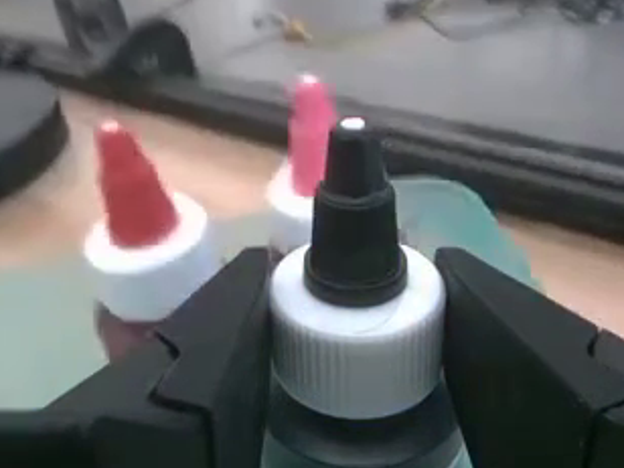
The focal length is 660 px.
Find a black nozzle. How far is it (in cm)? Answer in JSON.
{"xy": [353, 258], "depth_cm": 8.9}
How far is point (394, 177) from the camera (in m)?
0.32
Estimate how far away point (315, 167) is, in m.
0.14
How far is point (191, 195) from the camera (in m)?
0.34
